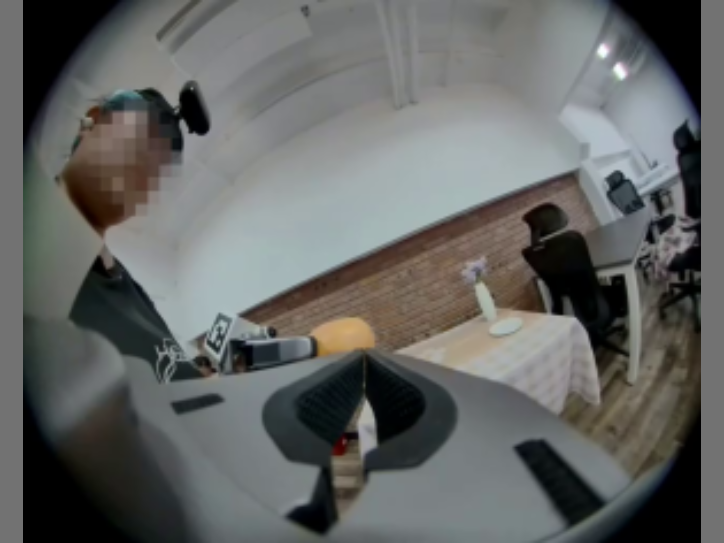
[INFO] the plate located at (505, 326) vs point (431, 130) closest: plate located at (505, 326)
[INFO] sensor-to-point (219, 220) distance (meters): 1.52
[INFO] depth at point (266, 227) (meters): 1.33
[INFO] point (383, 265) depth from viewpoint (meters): 1.20
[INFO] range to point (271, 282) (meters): 1.24
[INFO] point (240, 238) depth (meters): 1.39
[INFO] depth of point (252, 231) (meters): 1.36
